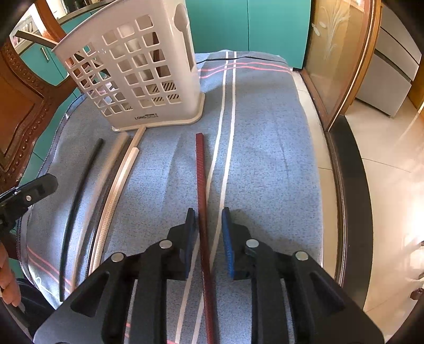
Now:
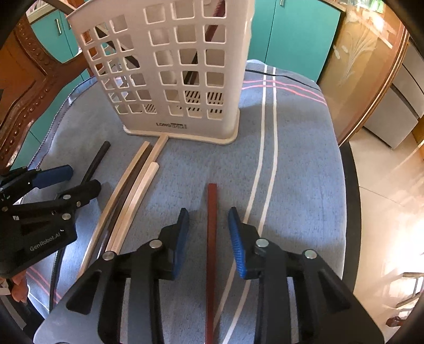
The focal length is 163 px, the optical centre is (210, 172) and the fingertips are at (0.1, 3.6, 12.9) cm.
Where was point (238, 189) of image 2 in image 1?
[202, 156]
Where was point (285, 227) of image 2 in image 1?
[248, 182]
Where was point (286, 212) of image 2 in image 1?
[247, 169]
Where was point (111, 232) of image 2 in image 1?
[101, 213]
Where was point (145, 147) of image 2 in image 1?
[126, 137]
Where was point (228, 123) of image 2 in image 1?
[188, 104]
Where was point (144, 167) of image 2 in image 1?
[126, 153]
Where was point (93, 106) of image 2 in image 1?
[87, 116]
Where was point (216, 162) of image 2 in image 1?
[183, 138]
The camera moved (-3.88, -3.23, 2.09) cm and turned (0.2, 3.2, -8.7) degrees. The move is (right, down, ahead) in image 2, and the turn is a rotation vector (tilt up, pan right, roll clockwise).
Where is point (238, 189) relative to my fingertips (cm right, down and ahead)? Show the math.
Match in image 1: (202, 156)
Lens distortion: small
Corrected for the turn = (202, 156) rotated by (-0.2, -3.2, 8.7) degrees = (195, 155)
Disparity in x = 195 - 238 = -43 px
Pixels from centre = 195 - 210 = -15 px
Depth = (focal length * move right - pixels from centre * move ahead) / disparity = (163 * (-3.88) - (-15) * 2.09) / (-43) = (-632.44 - (-31.35)) / (-43) = -601.09 / (-43) = 14.0 cm
Right of the camera = (x - centre x) * depth / focal length = (238 - 210) * 14.0 / 163 = 2.4 cm
Down from the camera = (y - centre y) * depth / focal length = (189 - 172) * 14.0 / 163 = 1.5 cm
From the fingertips = (right, down, depth) - fingertips = (2.4, 1.5, 14.0) - (0.1, 3.6, 12.9) = (2.3, -2.1, 1.1) cm
Between the fingers? no
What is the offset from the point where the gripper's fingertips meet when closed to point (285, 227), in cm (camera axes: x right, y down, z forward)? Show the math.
Match in image 1: (248, 182)
Lens distortion: too large to triangulate
Depth by eye: about 11.6 cm
Right of the camera: about 6.0 cm
Down from the camera: about 4.4 cm
From the fingertips = (right, down, depth) - fingertips = (6.0, 4.4, 11.6) - (0.1, 3.6, 12.9) = (5.9, 0.8, -1.3) cm
Between the fingers? no
